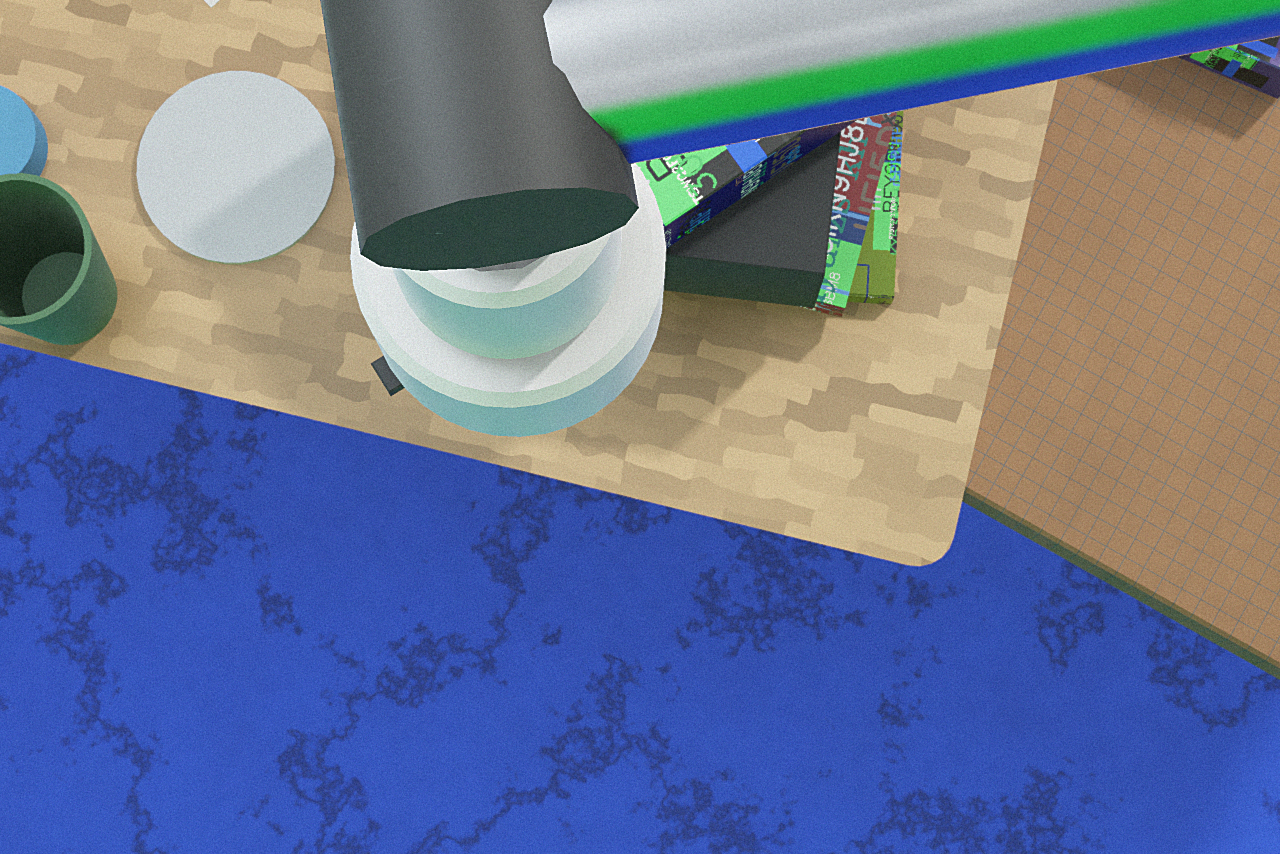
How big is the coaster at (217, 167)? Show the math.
True span ≈ 9.1 cm
Endpoints: (137, 167), (334, 167)
Span in the image = 334 − 137 = 197 px
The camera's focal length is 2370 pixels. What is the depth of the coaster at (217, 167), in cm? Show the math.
Depth = focal length × true span ÷ span in the image = 2370 × 9.1 ÷ 197 = 109.5 cm
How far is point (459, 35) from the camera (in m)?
0.445
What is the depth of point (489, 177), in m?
0.441
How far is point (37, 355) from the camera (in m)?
1.829
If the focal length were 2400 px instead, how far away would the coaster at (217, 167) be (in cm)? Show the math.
Depth = focal length × true span ÷ span in the image = 2400 × 9.1 ÷ 197 = 110.9 cm
